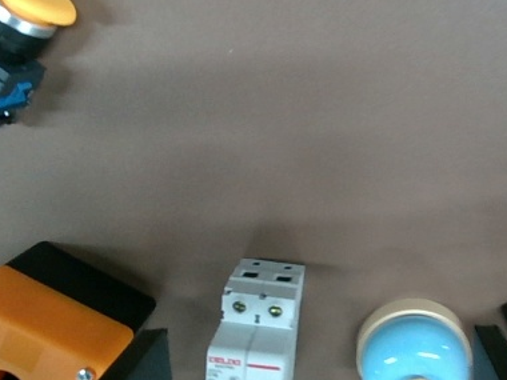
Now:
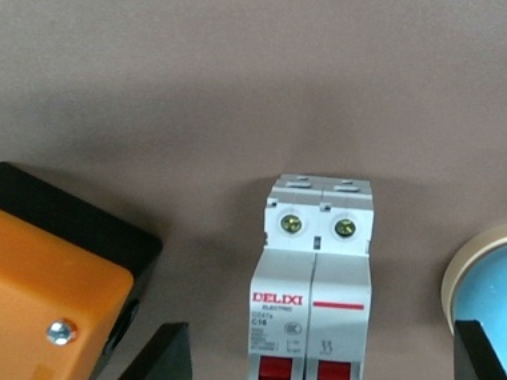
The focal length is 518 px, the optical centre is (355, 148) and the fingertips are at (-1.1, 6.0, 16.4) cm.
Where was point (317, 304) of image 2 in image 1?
[250, 366]
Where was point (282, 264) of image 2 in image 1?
[231, 334]
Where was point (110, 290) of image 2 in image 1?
[117, 344]
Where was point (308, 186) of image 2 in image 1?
[256, 273]
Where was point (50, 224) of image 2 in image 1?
[76, 294]
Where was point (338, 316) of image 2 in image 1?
[263, 374]
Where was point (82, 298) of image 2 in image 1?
[98, 351]
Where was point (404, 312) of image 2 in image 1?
[329, 358]
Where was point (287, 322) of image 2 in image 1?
[231, 375]
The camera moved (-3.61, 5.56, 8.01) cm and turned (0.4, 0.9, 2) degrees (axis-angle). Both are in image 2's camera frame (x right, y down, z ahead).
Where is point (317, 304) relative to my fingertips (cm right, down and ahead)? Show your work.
In image 1: (250, 366)
Lens distortion: small
Corrected for the turn = (250, 366) rotated by (-0.4, -0.9, -2) degrees = (249, 375)
Parallax in y = 375 - 304 = 71 px
Pixels from centre = 375 - 148 = 227 px
Depth = (focal length × move down - pixels from centre × move ahead) / parallax = (518 × 5.56 - 227 × 8.01) / 71 = (2880.08 - 1818.27) / 71 = 1061.81 / 71 = 15.0 cm
Right of the camera = (x - centre x) × depth / focal length = (317 - 355) × 15.0 / 518 = -1.1 cm
Down from the camera = (y - centre y) × depth / focal length = (304 - 148) × 15.0 / 518 = 4.5 cm
Offset = (right, down, depth) - fingertips = (-1.1, 4.5, 15.0) - (-1.1, 6.0, 16.4) = (0.0, -1.5, -1.4) cm
Would closing now pinch that exact spot? maybe
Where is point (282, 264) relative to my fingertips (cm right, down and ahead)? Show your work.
In image 1: (231, 334)
Lens distortion: small
Corrected for the turn = (231, 334) rotated by (-0.4, -0.9, -2) degrees = (229, 343)
Parallax in y = 343 - 264 = 79 px
Pixels from centre = 343 - 148 = 195 px
Depth = (focal length × move down - pixels from centre × move ahead) / parallax = (518 × 5.56 - 195 × 8.01) / 79 = (2880.08 - 1561.95) / 79 = 1318.13 / 79 = 16.7 cm
Right of the camera = (x - centre x) × depth / focal length = (282 - 355) × 16.7 / 518 = -2.4 cm
Down from the camera = (y - centre y) × depth / focal length = (264 - 148) × 16.7 / 518 = 3.7 cm
Offset = (right, down, depth) - fingertips = (-2.4, 3.7, 16.7) - (-1.1, 6.0, 16.4) = (-1.3, -2.3, 0.3) cm
Would closing now pinch that exact spot? no
